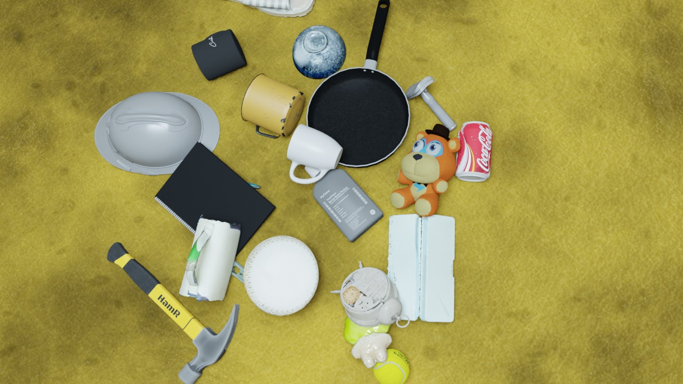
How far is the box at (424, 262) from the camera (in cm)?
92.0
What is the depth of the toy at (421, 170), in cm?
92.1
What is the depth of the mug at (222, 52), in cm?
103.0
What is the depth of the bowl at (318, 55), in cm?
100.6
